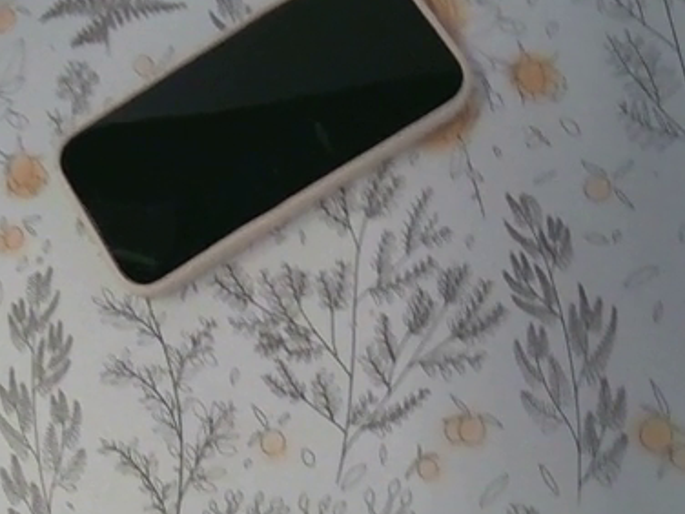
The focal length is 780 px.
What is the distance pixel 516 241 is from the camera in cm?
30.1

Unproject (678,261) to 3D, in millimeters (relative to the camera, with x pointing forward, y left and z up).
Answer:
(300, -115, -3)

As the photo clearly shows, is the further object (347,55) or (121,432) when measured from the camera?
(347,55)

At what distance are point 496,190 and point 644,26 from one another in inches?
3.26

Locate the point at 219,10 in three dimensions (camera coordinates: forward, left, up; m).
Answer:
(0.323, 0.051, 0.100)

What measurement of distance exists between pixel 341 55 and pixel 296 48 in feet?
0.057

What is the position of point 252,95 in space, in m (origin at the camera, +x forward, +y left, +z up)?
(0.301, 0.035, 0.060)

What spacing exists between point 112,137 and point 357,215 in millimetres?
98

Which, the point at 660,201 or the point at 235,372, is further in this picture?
the point at 660,201

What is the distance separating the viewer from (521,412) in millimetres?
285

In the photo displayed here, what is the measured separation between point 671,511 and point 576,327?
0.223 ft

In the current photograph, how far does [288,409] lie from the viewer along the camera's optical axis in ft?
0.927

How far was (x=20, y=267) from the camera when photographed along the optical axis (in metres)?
0.294

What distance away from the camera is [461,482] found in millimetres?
278

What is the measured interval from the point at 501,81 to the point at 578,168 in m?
0.043

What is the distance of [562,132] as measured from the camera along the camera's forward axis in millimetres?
312

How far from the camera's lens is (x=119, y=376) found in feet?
0.932

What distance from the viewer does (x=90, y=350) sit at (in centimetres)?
28.6

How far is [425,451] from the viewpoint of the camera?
0.920 feet

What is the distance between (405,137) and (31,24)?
163 millimetres

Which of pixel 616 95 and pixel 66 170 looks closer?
pixel 66 170
